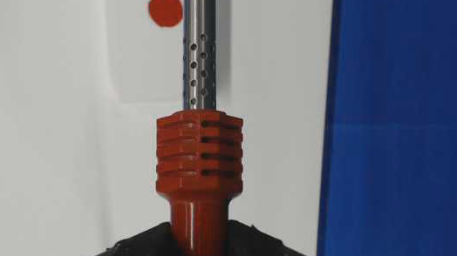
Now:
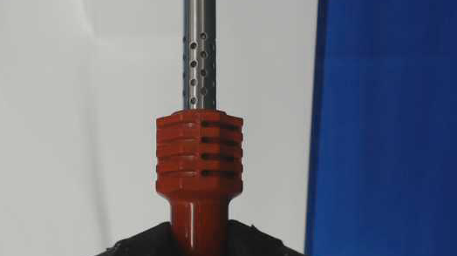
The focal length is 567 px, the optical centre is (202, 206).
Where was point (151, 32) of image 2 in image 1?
[172, 100]
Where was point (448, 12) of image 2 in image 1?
[452, 84]
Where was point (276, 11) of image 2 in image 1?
[290, 82]
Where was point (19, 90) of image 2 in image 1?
[47, 152]
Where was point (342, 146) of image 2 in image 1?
[352, 209]
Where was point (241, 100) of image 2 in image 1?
[256, 164]
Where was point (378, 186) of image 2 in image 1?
[388, 248]
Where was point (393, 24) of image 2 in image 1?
[400, 95]
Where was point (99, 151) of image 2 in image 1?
[120, 210]
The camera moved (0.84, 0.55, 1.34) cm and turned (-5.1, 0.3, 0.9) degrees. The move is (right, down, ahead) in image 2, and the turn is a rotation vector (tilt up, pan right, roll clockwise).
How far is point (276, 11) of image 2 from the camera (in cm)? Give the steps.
Same point in image 1: (290, 82)
Lens distortion: small
Corrected for the turn = (290, 82) rotated by (5.1, -0.3, -0.9) degrees = (287, 27)
Parallax in y = 27 - 11 = 16 px
Pixels from centre = 27 - 206 = -179 px
Depth = (focal length * move down - pixels from centre * move ahead) / parallax = (567 * 0.55 - (-179) * 1.34) / 16 = (311.85 - (-239.86)) / 16 = 551.71 / 16 = 34.5 cm
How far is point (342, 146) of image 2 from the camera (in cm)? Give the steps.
Same point in image 1: (352, 209)
Lens distortion: small
Corrected for the turn = (352, 209) rotated by (5.1, -0.3, -0.9) degrees = (349, 156)
Parallax in y = 156 - 146 = 10 px
Pixels from centre = 156 - 206 = -50 px
Depth = (focal length * move down - pixels from centre * move ahead) / parallax = (567 * 0.55 - (-50) * 1.34) / 10 = (311.85 - (-67)) / 10 = 378.85 / 10 = 37.9 cm
